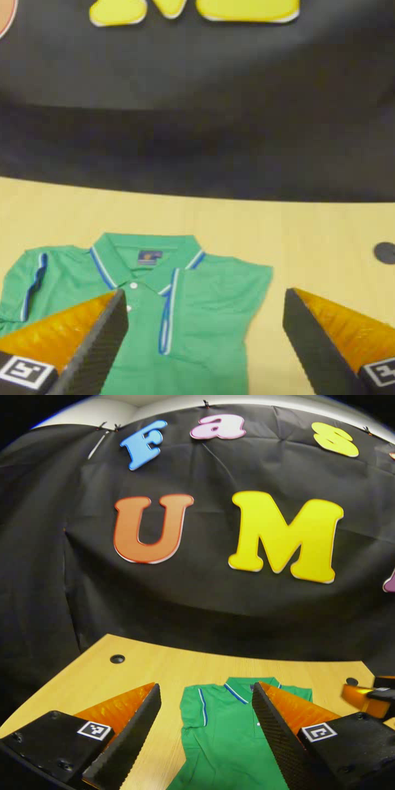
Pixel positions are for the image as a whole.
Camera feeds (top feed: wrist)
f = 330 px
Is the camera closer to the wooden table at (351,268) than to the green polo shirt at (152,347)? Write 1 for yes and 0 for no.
0
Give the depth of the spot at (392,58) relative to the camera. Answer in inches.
14.5
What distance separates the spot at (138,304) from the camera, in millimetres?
399
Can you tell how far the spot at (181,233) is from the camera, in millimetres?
515
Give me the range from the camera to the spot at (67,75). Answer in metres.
0.521
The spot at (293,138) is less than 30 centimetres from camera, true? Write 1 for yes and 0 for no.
0
